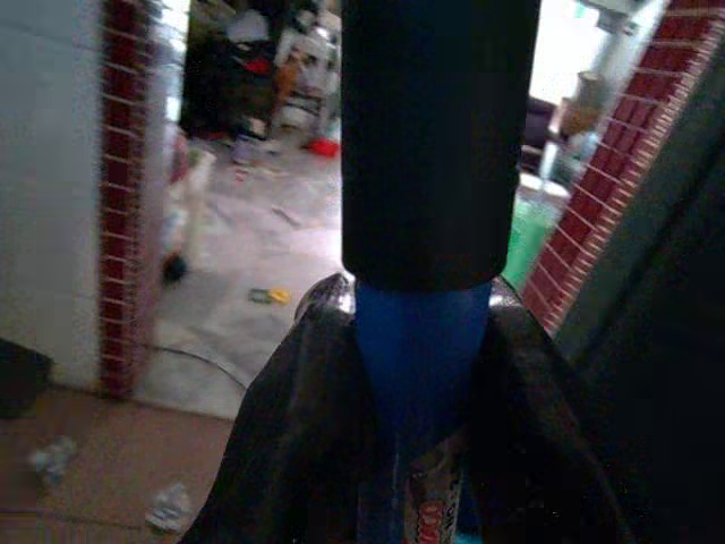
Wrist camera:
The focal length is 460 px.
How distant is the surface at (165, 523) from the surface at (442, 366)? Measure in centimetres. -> about 94.2 cm
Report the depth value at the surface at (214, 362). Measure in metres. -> about 1.206 m
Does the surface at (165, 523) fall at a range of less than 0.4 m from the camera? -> no
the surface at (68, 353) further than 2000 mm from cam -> no
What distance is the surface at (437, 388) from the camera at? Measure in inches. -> about 2.7 in
